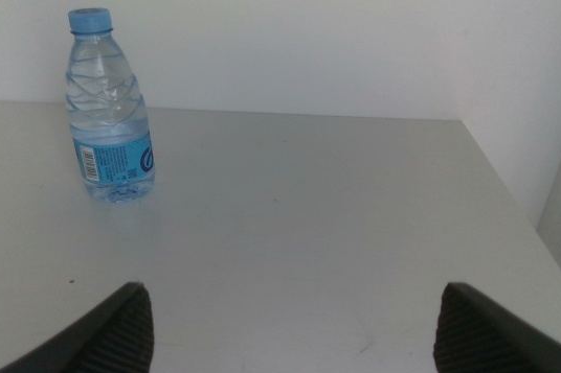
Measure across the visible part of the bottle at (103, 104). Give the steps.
Actual size ≈ 6.3 cm
Endpoints: (68, 112), (143, 97)
Apparent size = √((143 - 68)² + (112 - 97)²) = 76 px
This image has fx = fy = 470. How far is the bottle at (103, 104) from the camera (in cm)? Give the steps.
Distance from the camera = focal length · actual size / apparent size = 470 · 6.3 / 76 = 39.0 cm
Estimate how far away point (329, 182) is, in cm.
47.5
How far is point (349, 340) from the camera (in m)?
0.30
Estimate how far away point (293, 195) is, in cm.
45.1
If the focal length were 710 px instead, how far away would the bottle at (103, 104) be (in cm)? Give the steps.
Distance from the camera = focal length · actual size / apparent size = 710 · 6.3 / 76 = 58.9 cm
